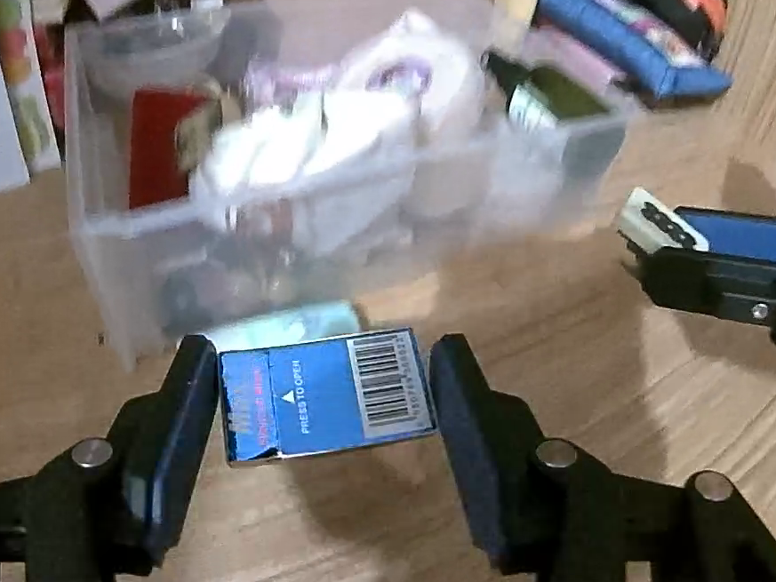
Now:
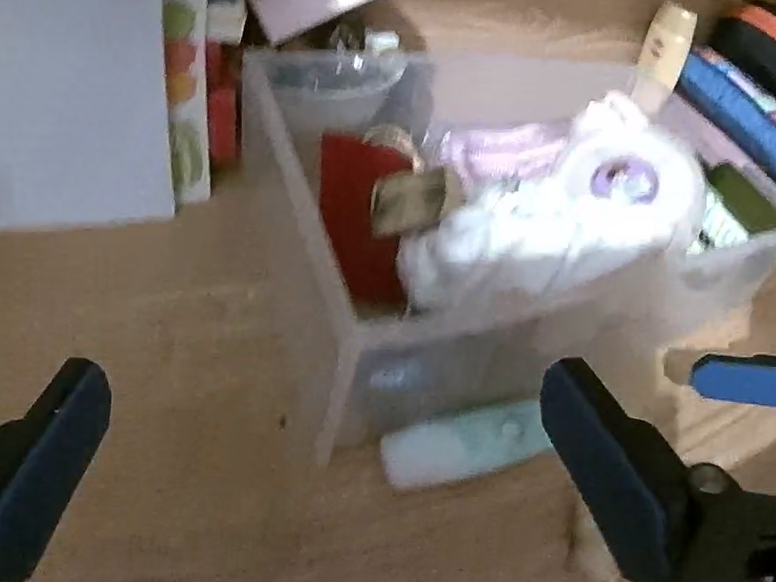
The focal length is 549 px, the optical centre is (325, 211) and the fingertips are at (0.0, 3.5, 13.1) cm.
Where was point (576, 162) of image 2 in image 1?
[357, 72]
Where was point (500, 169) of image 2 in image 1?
[292, 93]
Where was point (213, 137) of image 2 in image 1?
[54, 108]
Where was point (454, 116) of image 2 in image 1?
[285, 60]
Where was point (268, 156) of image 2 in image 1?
[74, 111]
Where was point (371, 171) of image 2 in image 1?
[176, 115]
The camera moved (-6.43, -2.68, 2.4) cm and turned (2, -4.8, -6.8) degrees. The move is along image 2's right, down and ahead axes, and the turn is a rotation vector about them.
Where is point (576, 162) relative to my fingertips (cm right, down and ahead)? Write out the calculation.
Match in image 1: (357, 72)
Lens distortion: too large to triangulate
Estimated depth ≈ 20.7 cm
Right of the camera ≈ 10.3 cm
Down from the camera ≈ -2.0 cm
From the fingertips = (right, down, depth) - fingertips = (10.3, -2.0, 20.7) - (0.0, 3.5, 13.1) = (10.3, -5.5, 7.6) cm
Between the fingers? no
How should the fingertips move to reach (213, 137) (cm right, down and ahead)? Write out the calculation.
Match in image 1: (54, 108)
Lens distortion: too large to triangulate
Estimated depth ≈ 26.7 cm
Right of the camera = (x - centre x) * depth / focal length = (213 - 325) * 26.7 / 549 = -5.4 cm
Down from the camera = (y - centre y) * depth / focal length = (137 - 211) * 26.7 / 549 = -3.6 cm
From the fingertips = (right, down, depth) - fingertips = (-5.4, -3.6, 26.7) - (0.0, 3.5, 13.1) = (-5.4, -7.1, 13.6) cm
Between the fingers? no
